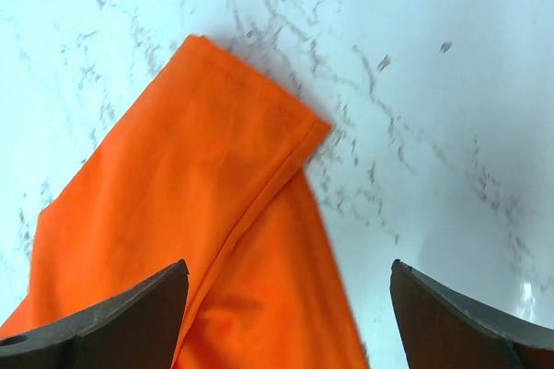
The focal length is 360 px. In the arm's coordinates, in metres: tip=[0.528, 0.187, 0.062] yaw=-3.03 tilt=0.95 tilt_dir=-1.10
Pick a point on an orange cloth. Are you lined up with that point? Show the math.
Orange cloth: pixel (195, 178)
Where the gripper would land if lowered vertically: (323, 262)
Error right in the picture ≈ -0.067 m
Error up in the picture ≈ 0.045 m
Picture right, in the arm's axes = (cos(yaw), sin(yaw)) = (cos(-3.03), sin(-3.03)) = (-0.994, -0.111)
Picture up, in the arm's axes = (-sin(yaw), cos(yaw)) = (0.111, -0.994)
Move = error right × picture right + error up × picture up = -0.067 × (-0.994, -0.111) + 0.045 × (0.111, -0.994) = (0.072, -0.037) m
Target = tip + move = (0.528, 0.187) + (0.072, -0.037) = (0.600, 0.150) m
Distance to move = √(0.072² + (-0.037)²) = 0.081 m
Lined up (within 0.02 m)? 0.081 ≥ 0.02, so no
